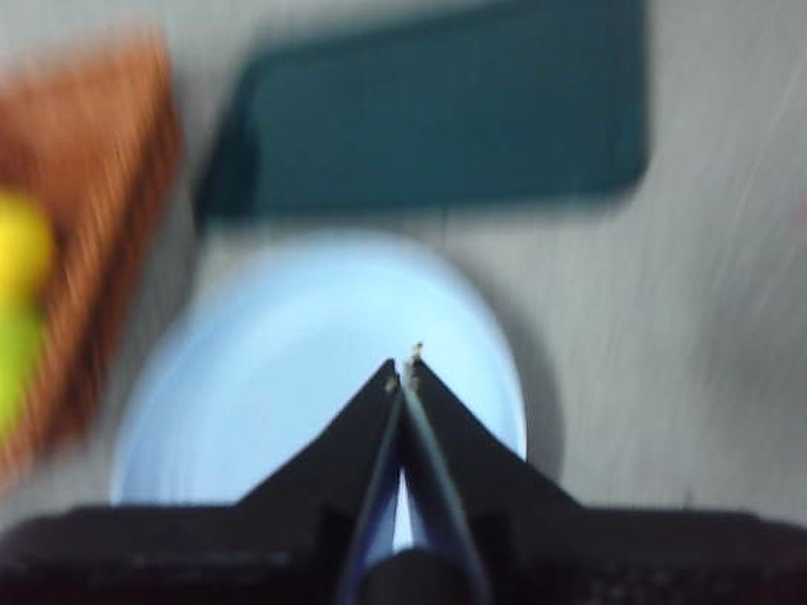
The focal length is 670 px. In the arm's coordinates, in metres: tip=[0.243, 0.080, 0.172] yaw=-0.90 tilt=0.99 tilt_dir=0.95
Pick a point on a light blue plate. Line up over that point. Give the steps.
Light blue plate: pixel (254, 371)
Where the gripper would land: (568, 540)
Error right in the image ≈ -0.148 m
Error up in the image ≈ 0.087 m
Image right, in the arm's axes = (cos(yaw), sin(yaw)) = (cos(-0.90), sin(-0.90)) = (0.622, -0.783)
Image up, in the arm's axes = (-sin(yaw), cos(yaw)) = (0.783, 0.622)
Move = error right × image right + error up × image up = -0.148 × (0.622, -0.783) + 0.087 × (0.783, 0.622) = (-0.024, 0.170) m
Target = tip + move = (0.243, 0.080) + (-0.024, 0.170) = (0.219, 0.250) m
Distance to move = √((-0.024)² + 0.170²) = 0.172 m
Lined up before moving (within 0.02 m)? 0.172 ≥ 0.02, so no
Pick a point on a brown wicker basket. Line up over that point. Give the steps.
Brown wicker basket: pixel (76, 131)
Where the gripper would land: (568, 540)
Error right in the image ≈ -0.309 m
Error up in the image ≈ 0.283 m
Image right, in the arm's axes = (cos(yaw), sin(yaw)) = (cos(-0.90), sin(-0.90)) = (0.622, -0.783)
Image up, in the arm's axes = (-sin(yaw), cos(yaw)) = (0.783, 0.622)
Move = error right × image right + error up × image up = -0.309 × (0.622, -0.783) + 0.283 × (0.783, 0.622) = (0.029, 0.418) m
Target = tip + move = (0.243, 0.080) + (0.029, 0.418) = (0.272, 0.498) m
Distance to move = √(0.029² + 0.418²) = 0.419 m
Lined up before moving (within 0.02 m)? 0.419 ≥ 0.02, so no
